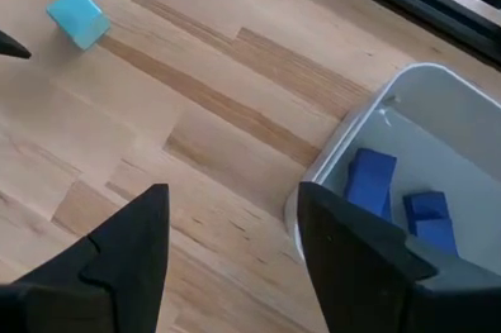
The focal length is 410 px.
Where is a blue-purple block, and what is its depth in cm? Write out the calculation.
Pixel: (373, 165)
Edges: (349, 178), (388, 186)
Size in the image = sqrt((388 - 349)^2 + (186 - 178)^2) = 40 px
True size: about 2.6 cm
Distance = focal length * true size / size in the image = 410 * 2.6 / 40 = 26.6 cm
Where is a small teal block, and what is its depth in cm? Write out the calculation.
Pixel: (74, 12)
Edges: (64, 31), (94, 3)
Size in the image = sqrt((94 - 64)^2 + (31 - 3)^2) = 41 px
True size: about 2.9 cm
Distance = focal length * true size / size in the image = 410 * 2.9 / 41 = 29.0 cm
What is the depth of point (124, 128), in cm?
32.0
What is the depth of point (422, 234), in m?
0.29
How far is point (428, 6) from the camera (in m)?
0.32
